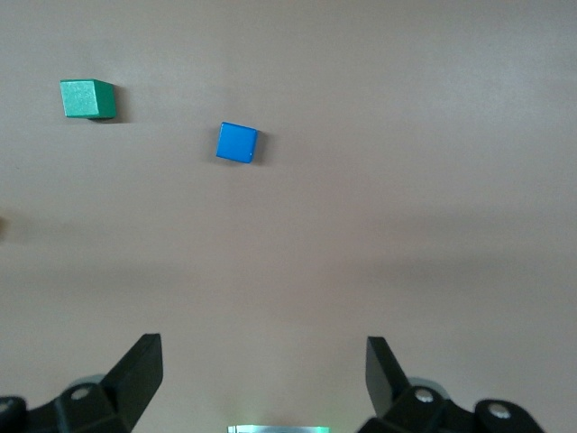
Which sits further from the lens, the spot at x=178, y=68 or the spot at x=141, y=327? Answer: the spot at x=141, y=327
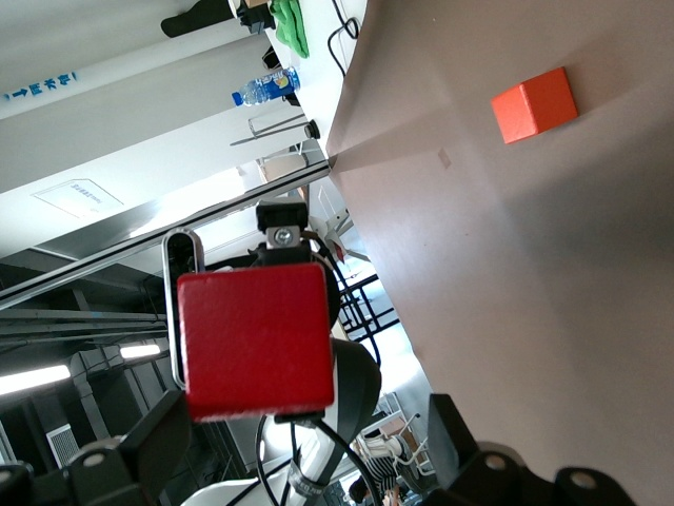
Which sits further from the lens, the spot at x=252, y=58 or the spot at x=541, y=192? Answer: the spot at x=252, y=58
